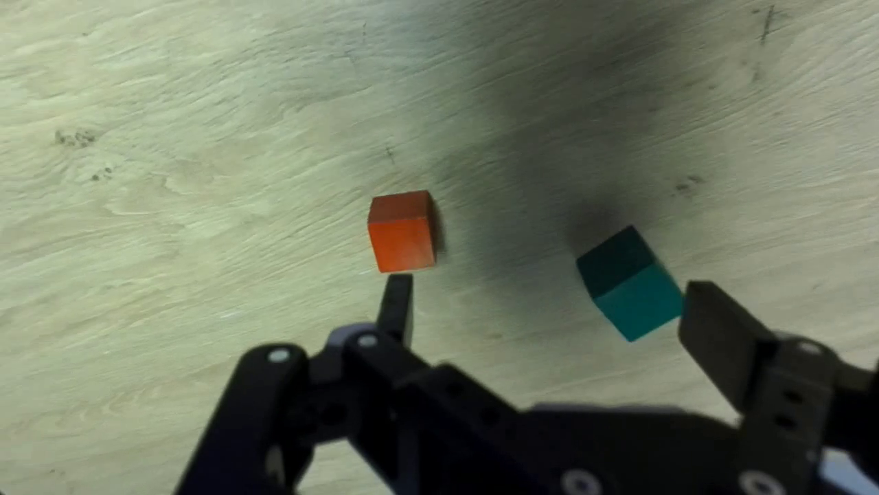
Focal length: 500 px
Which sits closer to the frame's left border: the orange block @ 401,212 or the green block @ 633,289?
The orange block
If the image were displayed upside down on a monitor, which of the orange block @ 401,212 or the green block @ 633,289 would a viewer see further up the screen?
The green block
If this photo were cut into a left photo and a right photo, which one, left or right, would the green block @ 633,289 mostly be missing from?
Left
